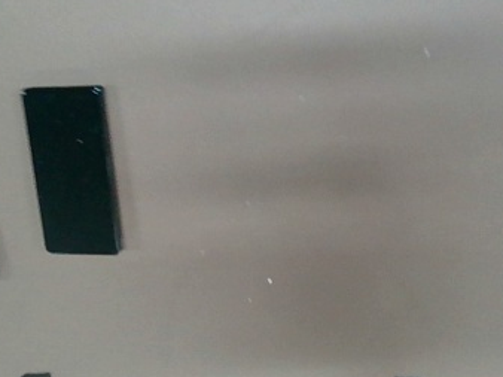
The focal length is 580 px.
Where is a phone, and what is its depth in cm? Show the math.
Position in the image: (66, 118)
Edge pixels: (62, 87), (82, 254)
Apparent size = sqrt((82 - 62)**2 + (254 - 87)**2) = 168 px
Actual size ~ 15.9 cm
Distance from the camera = focal length * actual size / apparent size = 580 * 15.9 / 168 = 54.9 cm
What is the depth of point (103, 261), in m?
0.556
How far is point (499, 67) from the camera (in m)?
0.471
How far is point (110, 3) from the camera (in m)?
0.474
